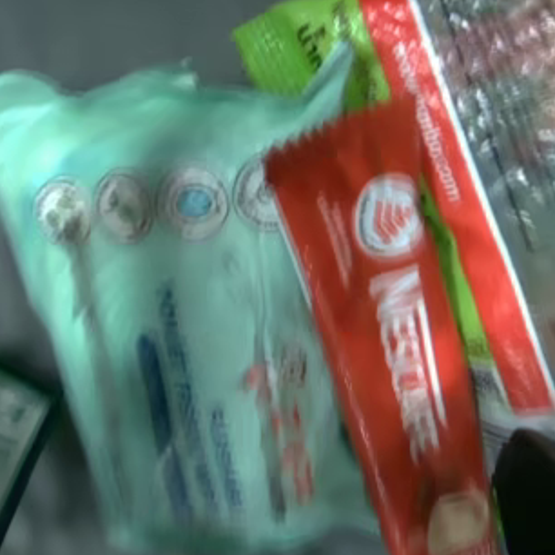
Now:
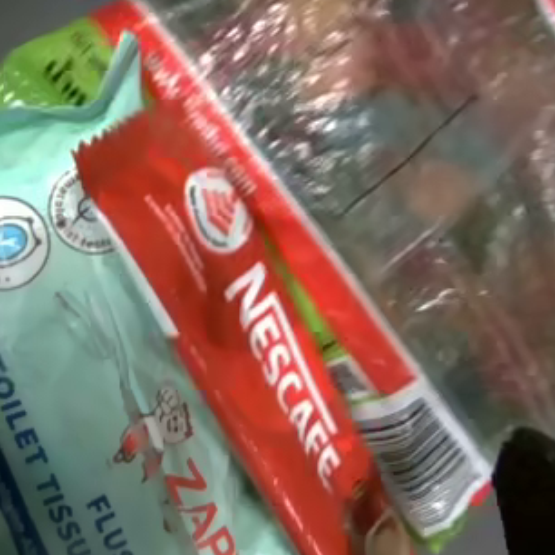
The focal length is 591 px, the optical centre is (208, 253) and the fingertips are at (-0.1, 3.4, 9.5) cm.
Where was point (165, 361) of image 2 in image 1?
[297, 326]
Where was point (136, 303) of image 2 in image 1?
[287, 277]
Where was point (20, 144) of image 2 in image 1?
[228, 121]
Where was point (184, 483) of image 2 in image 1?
[284, 421]
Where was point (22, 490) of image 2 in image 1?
[165, 382]
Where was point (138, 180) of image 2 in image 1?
[317, 179]
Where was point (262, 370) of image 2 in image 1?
[384, 356]
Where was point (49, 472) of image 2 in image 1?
[186, 378]
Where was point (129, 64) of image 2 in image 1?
[338, 67]
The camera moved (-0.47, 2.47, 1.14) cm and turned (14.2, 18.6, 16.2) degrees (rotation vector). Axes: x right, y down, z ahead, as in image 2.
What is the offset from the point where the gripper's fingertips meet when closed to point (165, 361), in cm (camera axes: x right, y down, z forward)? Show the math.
Same point in image 1: (297, 326)
Lens distortion: small
Corrected for the turn = (297, 326) rotated by (-14.2, -18.6, -16.2) degrees = (144, 480)
Disparity in y = 480 − 361 = 119 px
Pixels from centre = 480 − 253 = 227 px
Depth = (focal length × move down − pixels from centre × move ahead) / disparity = (591 × 2.47 − 227 × 1.14) / 119 = (1459.77 − 258.78) / 119 = 1200.99 / 119 = 10.1 cm
Right of the camera = (x − centre x) × depth / focal length = (165 − 208) × 10.1 / 591 = -0.7 cm
Down from the camera = (y − centre y) × depth / focal length = (361 − 253) × 10.1 / 591 = 1.8 cm
From the fingertips = (right, down, depth) − fingertips = (-0.7, 1.8, 10.1) − (-0.1, 3.4, 9.5) = (-0.6, -1.6, 0.6) cm
If I closed now, would that point be between the fingertips? maybe
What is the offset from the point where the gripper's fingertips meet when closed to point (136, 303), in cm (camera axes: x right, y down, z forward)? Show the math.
Same point in image 1: (287, 277)
Lens distortion: small
Corrected for the turn = (287, 277) rotated by (-14.2, -18.6, -16.2) degrees = (120, 432)
Disparity in y = 432 − 303 = 129 px
Pixels from centre = 432 − 253 = 179 px
Depth = (focal length × move down − pixels from centre × move ahead) / disparity = (591 × 2.47 − 179 × 1.14) / 129 = (1459.77 − 204.06) / 129 = 1255.71 / 129 = 9.7 cm
Right of the camera = (x − centre x) × depth / focal length = (136 − 208) × 9.7 / 591 = -1.2 cm
Down from the camera = (y − centre y) × depth / focal length = (303 − 253) × 9.7 / 591 = 0.8 cm
From the fingertips = (right, down, depth) − fingertips = (-1.2, 0.8, 9.7) − (-0.1, 3.4, 9.5) = (-1.1, -2.6, 0.2) cm
If I closed now, would that point be between the fingertips? no
